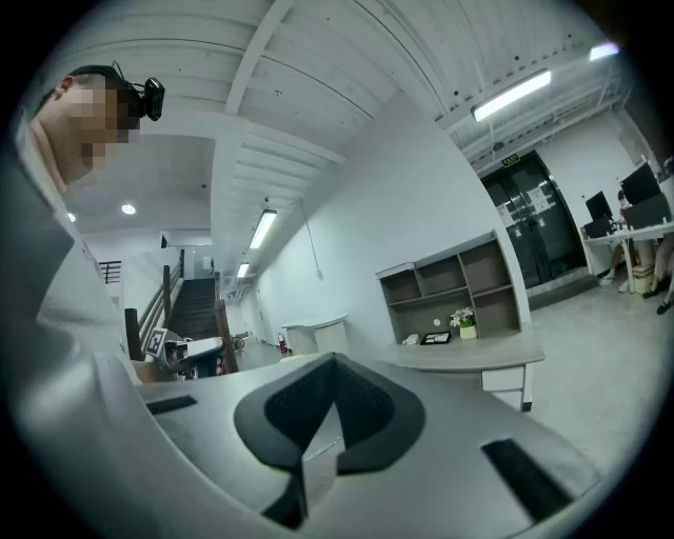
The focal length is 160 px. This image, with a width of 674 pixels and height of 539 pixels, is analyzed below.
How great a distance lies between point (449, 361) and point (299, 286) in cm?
217.6

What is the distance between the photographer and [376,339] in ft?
4.678

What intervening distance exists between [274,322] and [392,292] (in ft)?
10.478

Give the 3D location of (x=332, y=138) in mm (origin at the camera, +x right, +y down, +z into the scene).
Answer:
(-44, -1380, 1435)

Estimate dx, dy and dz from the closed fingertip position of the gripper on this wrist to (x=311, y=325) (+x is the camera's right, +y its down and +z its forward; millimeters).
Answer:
(-196, 417, 1127)

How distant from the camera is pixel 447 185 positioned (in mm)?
893

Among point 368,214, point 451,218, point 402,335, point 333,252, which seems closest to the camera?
point 451,218

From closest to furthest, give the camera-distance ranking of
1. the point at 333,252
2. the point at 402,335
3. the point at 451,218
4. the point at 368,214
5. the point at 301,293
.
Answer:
the point at 451,218 → the point at 402,335 → the point at 368,214 → the point at 333,252 → the point at 301,293

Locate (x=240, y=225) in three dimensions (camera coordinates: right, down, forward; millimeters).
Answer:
(-1652, -721, 2475)

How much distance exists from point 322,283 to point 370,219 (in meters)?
1.003

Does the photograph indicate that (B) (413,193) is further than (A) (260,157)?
No

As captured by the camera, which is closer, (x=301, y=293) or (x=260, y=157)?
(x=260, y=157)

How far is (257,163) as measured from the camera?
4.908ft

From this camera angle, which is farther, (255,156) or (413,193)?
(255,156)

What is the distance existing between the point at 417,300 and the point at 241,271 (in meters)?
3.924

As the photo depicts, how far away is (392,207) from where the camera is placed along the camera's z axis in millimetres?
1235

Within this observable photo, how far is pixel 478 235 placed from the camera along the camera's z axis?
0.785 meters

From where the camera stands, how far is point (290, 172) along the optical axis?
175.5cm

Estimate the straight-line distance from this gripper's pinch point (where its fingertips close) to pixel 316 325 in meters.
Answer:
1.190

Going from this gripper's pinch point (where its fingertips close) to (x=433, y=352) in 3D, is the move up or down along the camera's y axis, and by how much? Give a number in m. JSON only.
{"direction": "down", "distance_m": 0.438}

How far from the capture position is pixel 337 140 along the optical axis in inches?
58.20

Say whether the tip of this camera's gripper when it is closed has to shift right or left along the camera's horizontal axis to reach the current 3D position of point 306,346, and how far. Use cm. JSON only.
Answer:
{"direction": "left", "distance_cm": 30.0}

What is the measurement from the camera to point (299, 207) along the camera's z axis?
7.632ft

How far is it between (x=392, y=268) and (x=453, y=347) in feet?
2.040

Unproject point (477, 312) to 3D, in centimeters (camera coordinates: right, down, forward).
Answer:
(80.4, 25.5, 71.9)

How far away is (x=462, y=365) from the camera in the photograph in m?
0.533

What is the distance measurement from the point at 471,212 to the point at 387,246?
680 mm
